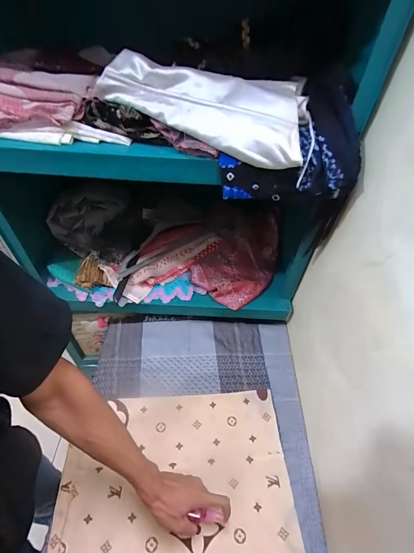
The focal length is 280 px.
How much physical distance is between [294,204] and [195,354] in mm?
450

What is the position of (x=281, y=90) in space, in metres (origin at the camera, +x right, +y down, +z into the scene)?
(0.114, -0.282, 0.430)

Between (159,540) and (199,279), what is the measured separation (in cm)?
54.0

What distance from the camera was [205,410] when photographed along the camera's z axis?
651 millimetres

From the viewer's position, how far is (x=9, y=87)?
0.440m

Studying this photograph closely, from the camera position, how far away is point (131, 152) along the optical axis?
455 mm

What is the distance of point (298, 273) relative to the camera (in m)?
0.733

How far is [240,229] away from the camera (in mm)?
816

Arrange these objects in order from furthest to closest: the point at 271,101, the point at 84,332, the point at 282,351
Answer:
the point at 84,332 > the point at 282,351 > the point at 271,101

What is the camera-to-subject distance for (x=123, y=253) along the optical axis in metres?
0.760

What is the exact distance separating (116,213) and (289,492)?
0.798m

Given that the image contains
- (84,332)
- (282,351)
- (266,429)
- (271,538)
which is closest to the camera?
(271,538)

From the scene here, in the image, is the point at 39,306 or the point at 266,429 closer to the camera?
the point at 39,306

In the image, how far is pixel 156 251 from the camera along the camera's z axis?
2.653ft

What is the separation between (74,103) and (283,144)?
0.338 metres

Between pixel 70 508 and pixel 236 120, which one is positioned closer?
pixel 236 120

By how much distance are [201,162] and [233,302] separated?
0.390 meters

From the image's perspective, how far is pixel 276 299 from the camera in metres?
0.772

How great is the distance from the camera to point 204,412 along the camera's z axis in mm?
647

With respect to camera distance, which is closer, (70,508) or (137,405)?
(70,508)

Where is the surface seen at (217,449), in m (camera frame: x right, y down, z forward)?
(0.023, 0.368, 0.601)

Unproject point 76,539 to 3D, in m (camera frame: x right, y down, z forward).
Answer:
(-0.229, 0.463, 0.498)

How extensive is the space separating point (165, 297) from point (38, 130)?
0.451 m
